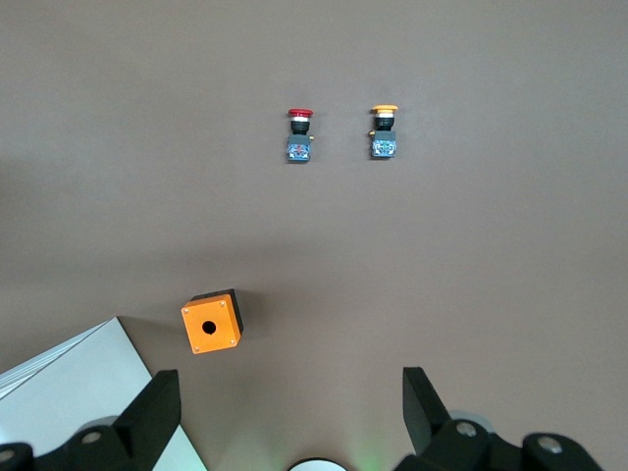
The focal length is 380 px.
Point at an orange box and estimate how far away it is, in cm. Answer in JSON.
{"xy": [212, 319], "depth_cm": 58.7}
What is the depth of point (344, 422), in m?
0.685
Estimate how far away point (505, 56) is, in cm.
58.0
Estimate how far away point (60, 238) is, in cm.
63.0
